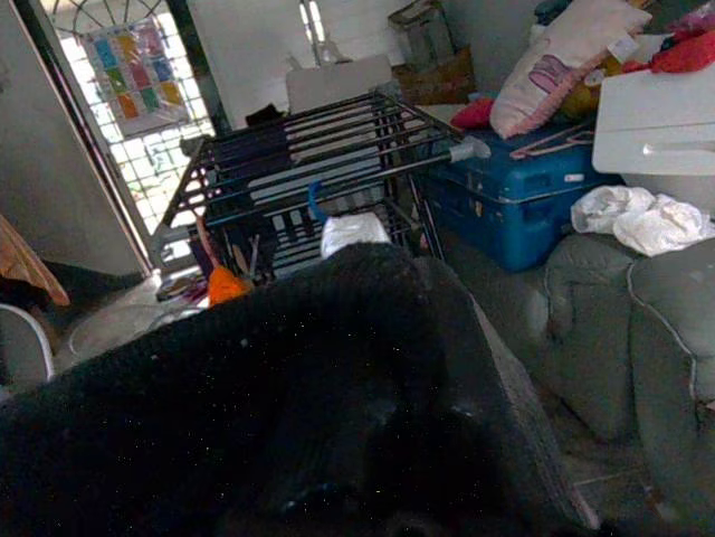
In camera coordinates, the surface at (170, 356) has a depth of 0.071m.
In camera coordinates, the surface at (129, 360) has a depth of 0.071m.
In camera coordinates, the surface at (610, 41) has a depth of 1.012m.
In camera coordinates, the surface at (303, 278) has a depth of 0.073m.
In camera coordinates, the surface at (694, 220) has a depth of 0.757m.
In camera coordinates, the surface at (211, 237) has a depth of 0.727m.
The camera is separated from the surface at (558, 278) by 0.957m.
